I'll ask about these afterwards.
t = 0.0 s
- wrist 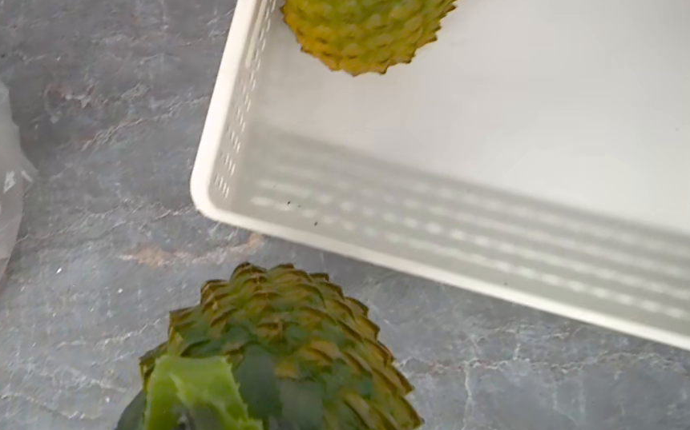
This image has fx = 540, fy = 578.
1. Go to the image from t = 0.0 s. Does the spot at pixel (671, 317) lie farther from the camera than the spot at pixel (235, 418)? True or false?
true
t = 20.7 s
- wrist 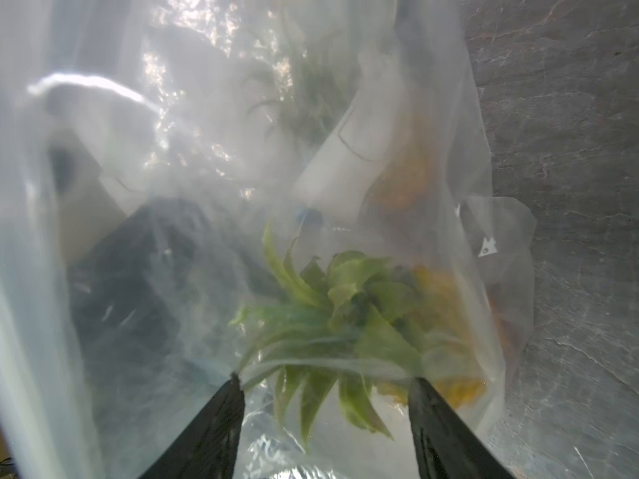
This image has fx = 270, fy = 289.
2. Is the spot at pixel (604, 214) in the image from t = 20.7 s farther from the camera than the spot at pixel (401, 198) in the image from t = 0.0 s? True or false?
false
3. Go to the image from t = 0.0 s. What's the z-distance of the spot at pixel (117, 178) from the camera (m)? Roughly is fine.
0.37
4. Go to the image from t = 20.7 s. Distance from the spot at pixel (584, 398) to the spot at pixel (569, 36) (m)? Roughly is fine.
0.30
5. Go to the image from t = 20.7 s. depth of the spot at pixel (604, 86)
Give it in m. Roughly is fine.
0.22
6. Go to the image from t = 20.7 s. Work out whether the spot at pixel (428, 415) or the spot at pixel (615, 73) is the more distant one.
spot at pixel (615, 73)
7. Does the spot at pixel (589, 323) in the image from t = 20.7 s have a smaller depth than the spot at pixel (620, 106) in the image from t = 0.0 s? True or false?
true
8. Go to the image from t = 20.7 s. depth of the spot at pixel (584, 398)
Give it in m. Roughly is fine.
0.19
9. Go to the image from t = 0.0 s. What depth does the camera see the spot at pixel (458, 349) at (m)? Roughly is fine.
0.39
